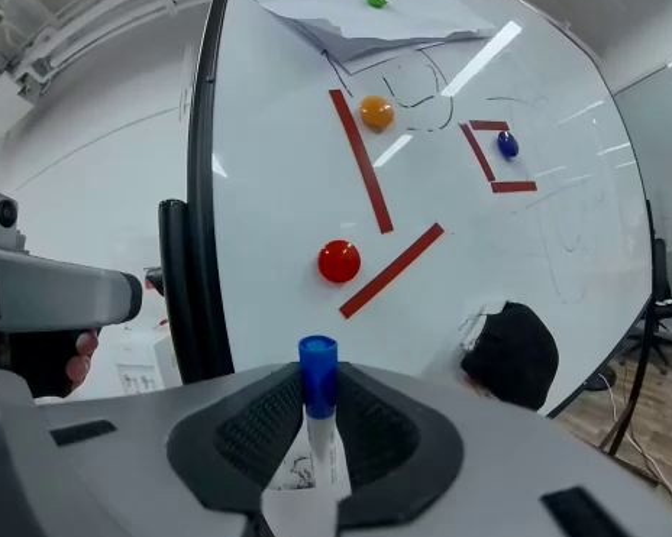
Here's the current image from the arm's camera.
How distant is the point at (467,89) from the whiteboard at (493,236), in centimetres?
It's about 16.6 cm.
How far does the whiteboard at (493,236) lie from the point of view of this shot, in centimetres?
Looks like 18.1 cm.
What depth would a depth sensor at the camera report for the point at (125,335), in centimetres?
It's about 76.4 cm away.
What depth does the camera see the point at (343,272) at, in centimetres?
About 15.0 cm from the camera.
